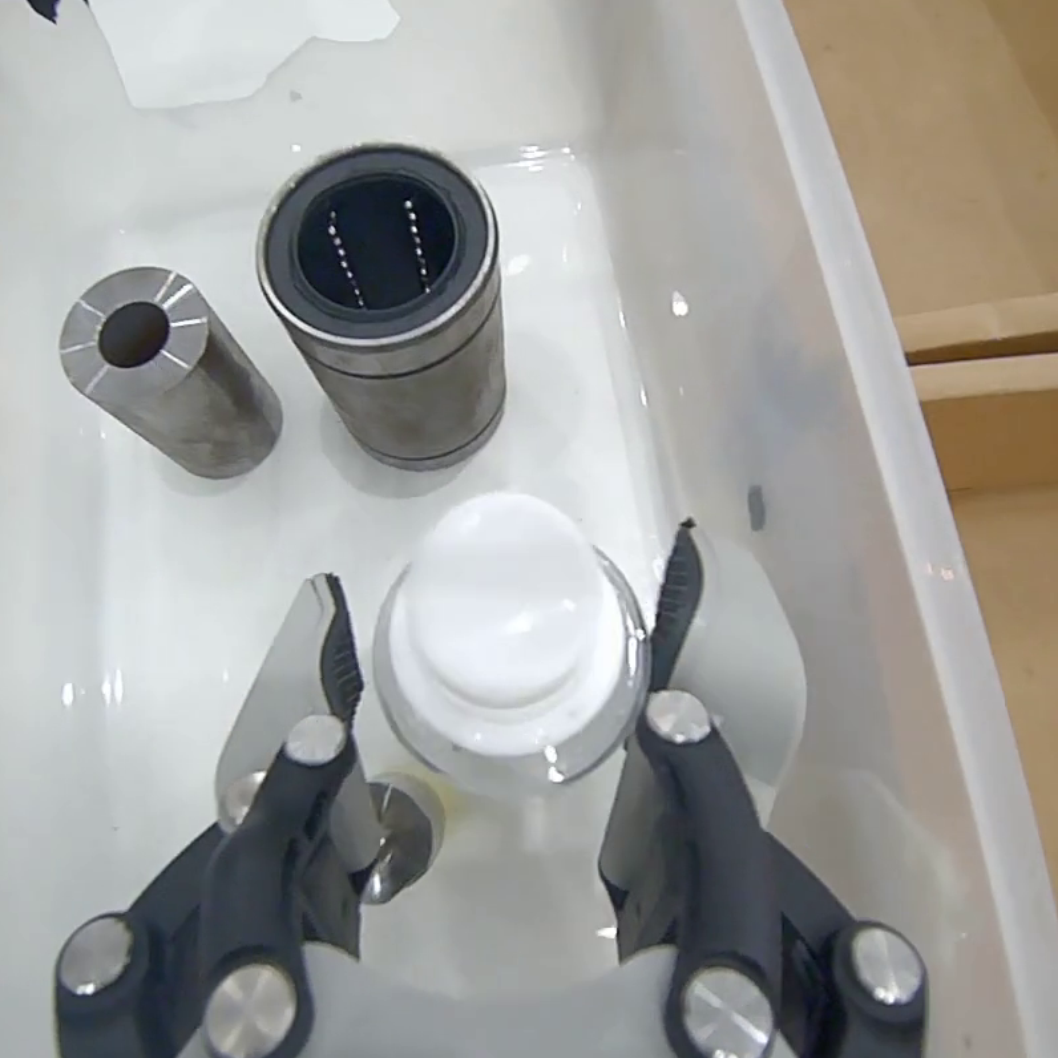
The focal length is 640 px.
Q1. How wide must the gripper open to fit around the smaller steel sleeve at pixel column 170, row 375?
A1. 37 mm

Q2. what depth is the bin at pixel column 859, row 459 at
A2. 96 mm

Q3. How far do you reckon the bin at pixel column 859, row 459 is from the smaller steel sleeve at pixel column 170, row 375?
A3. 149 mm

